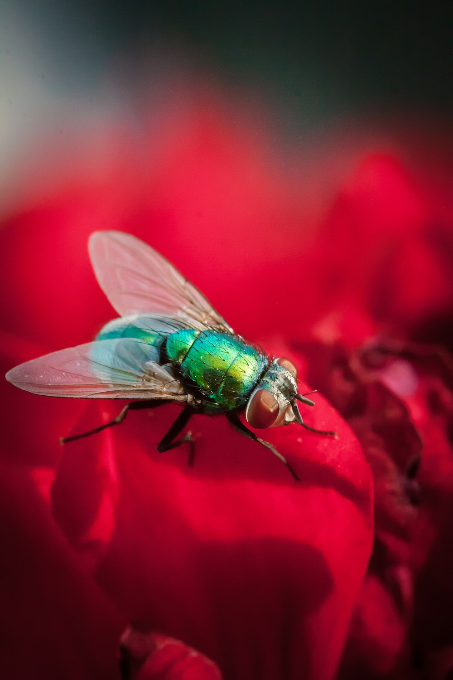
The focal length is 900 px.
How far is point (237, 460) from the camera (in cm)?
3.2
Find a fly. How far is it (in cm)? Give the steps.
Position in the image: (166, 353)
Edge pixels: (104, 326), (334, 435)
Span in pixels = √((334 - 104)² + (435 - 326)²) = 255 px
Real span ≈ 1.0 cm
Depth = focal length · real span / span in pixels = 900 · 1.0 / 255 = 3.5 cm
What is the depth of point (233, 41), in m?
0.04
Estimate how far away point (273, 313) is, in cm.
4.0
